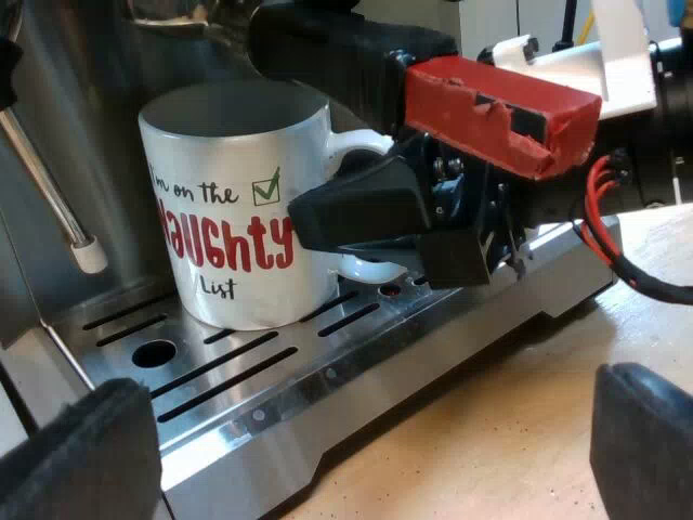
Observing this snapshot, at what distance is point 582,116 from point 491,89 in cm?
2.2

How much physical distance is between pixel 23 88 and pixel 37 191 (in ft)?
0.148

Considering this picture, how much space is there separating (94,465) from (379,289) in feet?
0.789

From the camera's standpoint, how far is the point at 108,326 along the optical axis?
314 mm

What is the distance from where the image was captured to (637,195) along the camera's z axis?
23.6 cm

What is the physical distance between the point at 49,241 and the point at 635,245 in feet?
1.218

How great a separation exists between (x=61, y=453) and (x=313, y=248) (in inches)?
7.10

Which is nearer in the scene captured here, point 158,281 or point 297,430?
point 297,430

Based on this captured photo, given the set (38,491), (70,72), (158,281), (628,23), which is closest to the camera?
(38,491)

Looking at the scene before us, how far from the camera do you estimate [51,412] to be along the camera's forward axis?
27.3cm

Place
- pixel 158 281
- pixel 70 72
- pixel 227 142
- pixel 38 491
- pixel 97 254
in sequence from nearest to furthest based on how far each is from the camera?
pixel 38 491 < pixel 227 142 < pixel 70 72 < pixel 97 254 < pixel 158 281

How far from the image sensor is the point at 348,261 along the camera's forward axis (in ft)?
1.031

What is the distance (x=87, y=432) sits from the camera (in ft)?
0.318

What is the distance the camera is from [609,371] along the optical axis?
0.363ft

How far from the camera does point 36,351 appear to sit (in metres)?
0.306

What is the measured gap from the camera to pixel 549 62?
0.229 m

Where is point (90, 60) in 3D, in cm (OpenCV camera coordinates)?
(-11.4, -9.3, 28.4)

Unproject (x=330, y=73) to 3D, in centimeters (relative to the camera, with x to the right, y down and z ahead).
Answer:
(-0.7, -5.9, 19.2)

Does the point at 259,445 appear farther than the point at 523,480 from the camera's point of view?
No

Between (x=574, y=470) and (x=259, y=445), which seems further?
(x=574, y=470)

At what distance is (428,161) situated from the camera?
0.743 feet

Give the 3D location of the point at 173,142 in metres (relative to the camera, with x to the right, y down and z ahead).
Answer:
(-0.072, -0.053, 0.260)

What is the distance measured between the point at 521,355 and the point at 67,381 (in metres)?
0.231
